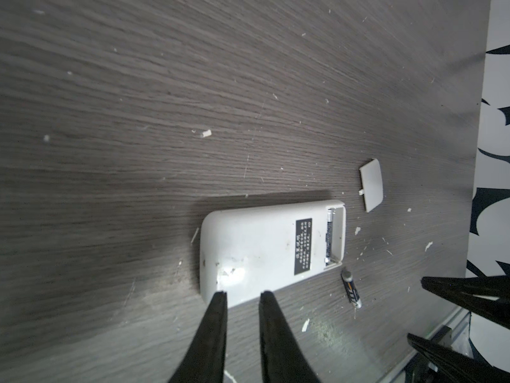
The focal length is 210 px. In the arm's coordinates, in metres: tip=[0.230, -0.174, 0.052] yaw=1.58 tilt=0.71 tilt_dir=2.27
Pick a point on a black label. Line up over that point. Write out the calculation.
Black label: at (305, 224)
Where the gripper would land: (208, 280)
Gap right in the picture ≈ 0.073 m
Gap up in the picture ≈ 0.021 m
Picture right, in the arm's axes = (cos(yaw), sin(yaw)) = (cos(1.58), sin(1.58)) = (-0.009, 1.000)
Picture up, in the arm's axes = (-sin(yaw), cos(yaw)) = (-1.000, -0.009)
Move = gap right × picture right + gap up × picture up = 0.073 × (-0.009, 1.000) + 0.021 × (-1.000, -0.009) = (-0.022, 0.073) m
Target = tip + move = (0.230, -0.174) + (-0.022, 0.073) = (0.208, -0.101) m
Length of the move = √((-0.022)² + 0.073²) = 0.076 m
Lined up already (within 0.02 m)? 0.076 ≥ 0.02, so no
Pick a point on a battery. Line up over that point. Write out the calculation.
Battery: at (347, 278)
Where the gripper would land: (208, 280)
Gap right in the picture ≈ 0.155 m
Gap up in the picture ≈ -0.042 m
Picture right, in the arm's axes = (cos(yaw), sin(yaw)) = (cos(1.58), sin(1.58)) = (-0.009, 1.000)
Picture up, in the arm's axes = (-sin(yaw), cos(yaw)) = (-1.000, -0.009)
Move = gap right × picture right + gap up × picture up = 0.155 × (-0.009, 1.000) + (-0.042) × (-1.000, -0.009) = (0.041, 0.155) m
Target = tip + move = (0.230, -0.174) + (0.041, 0.155) = (0.271, -0.019) m
Length of the move = √(0.041² + 0.155²) = 0.160 m
Lined up already (within 0.02 m)? 0.160 ≥ 0.02, so no
